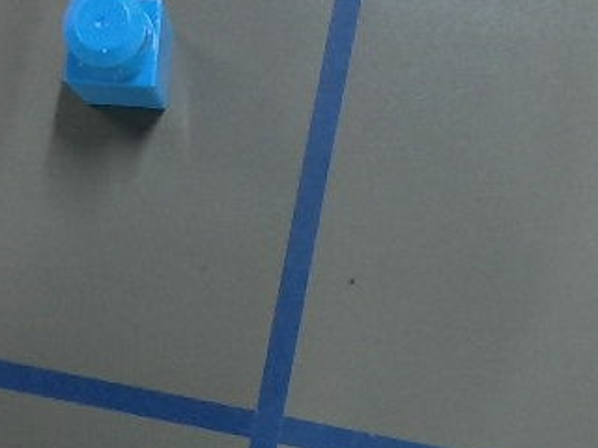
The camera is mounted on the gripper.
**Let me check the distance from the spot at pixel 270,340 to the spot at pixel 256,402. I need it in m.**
0.022 meters

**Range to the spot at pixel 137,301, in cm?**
31.5 centimeters

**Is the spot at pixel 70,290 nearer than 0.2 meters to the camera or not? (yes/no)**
no

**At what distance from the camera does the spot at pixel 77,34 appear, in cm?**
26.4 centimeters

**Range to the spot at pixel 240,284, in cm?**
31.7 centimeters

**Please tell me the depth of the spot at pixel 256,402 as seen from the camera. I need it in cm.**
31.5 centimeters

